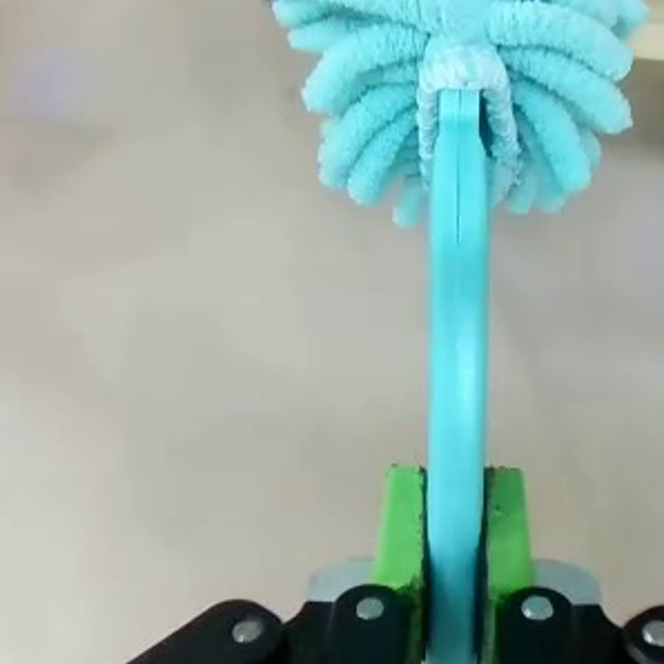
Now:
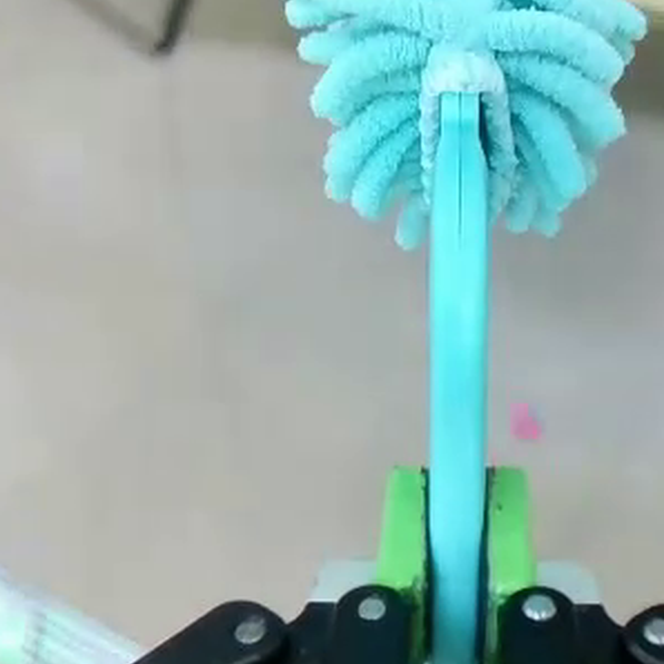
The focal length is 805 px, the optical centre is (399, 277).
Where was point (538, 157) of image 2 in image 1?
moved
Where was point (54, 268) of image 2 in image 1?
[331, 517]
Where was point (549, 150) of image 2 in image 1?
moved
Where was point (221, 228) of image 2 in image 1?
[608, 437]
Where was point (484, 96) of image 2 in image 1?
moved
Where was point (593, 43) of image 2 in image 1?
moved
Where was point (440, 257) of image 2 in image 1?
moved
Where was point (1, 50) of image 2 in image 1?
[137, 181]
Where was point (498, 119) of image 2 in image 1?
moved
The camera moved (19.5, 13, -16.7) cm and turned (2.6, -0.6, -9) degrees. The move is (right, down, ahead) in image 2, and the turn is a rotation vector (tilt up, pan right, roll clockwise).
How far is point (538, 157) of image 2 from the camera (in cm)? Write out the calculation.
Same point in image 1: it moved, so can't triangulate
Estimated depth ≈ 14.1 cm
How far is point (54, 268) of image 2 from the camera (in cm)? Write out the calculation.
Same point in image 1: (331, 517)
Lens distortion: too large to triangulate
Estimated depth ≈ 52.9 cm
